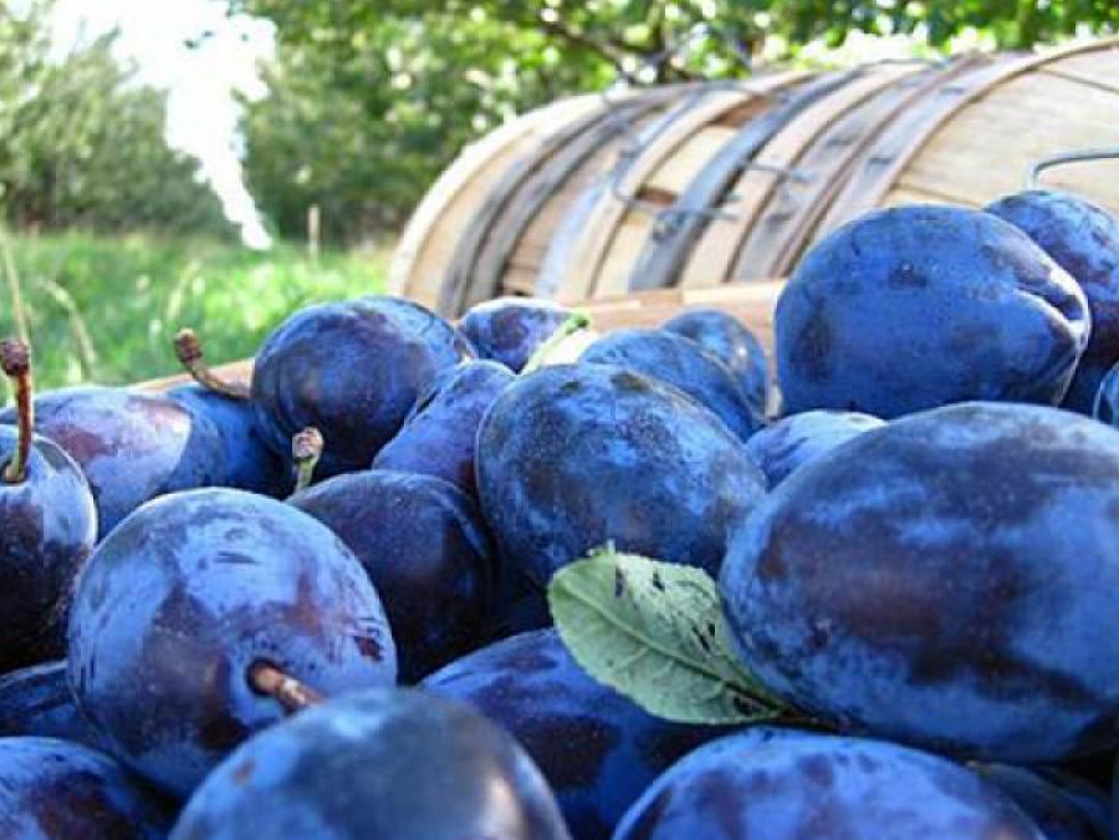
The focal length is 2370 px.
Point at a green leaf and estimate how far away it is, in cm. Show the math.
Location: (655, 639)
Edge pixels: (561, 570), (766, 719)
Span in pixels = √((766 - 561)² + (719 - 570)²) = 253 px
Actual span ≈ 3.0 cm
Distance from the camera = focal length × actual span / span in pixels = 2370 × 3.0 / 253 = 28.1 cm
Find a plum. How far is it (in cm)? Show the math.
Location: (819, 793)
Edge pixels: (644, 793), (1028, 819)
Span in pixels = √((1028 - 644)² + (819 - 793)²) = 385 px
Actual span ≈ 4.1 cm
Distance from the camera = focal length × actual span / span in pixels = 2370 × 4.1 / 385 = 25.2 cm
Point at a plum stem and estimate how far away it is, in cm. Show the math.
Location: (24, 396)
Edge pixels: (14, 339), (20, 482)
Span in pixels = √((20 - 14)² + (482 - 339)²) = 143 px
Actual span ≈ 1.9 cm
Distance from the camera = focal length × actual span / span in pixels = 2370 × 1.9 / 143 = 31.5 cm
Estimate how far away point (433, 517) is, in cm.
32.3
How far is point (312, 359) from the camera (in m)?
0.391
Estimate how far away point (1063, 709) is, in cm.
25.3
